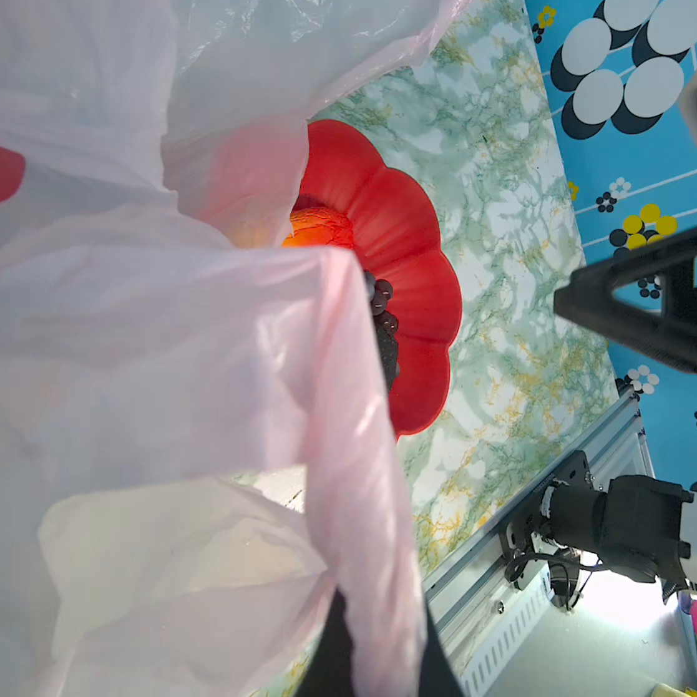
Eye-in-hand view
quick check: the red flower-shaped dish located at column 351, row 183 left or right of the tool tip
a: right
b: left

b

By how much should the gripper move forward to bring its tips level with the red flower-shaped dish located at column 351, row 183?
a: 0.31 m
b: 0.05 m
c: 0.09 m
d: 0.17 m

a

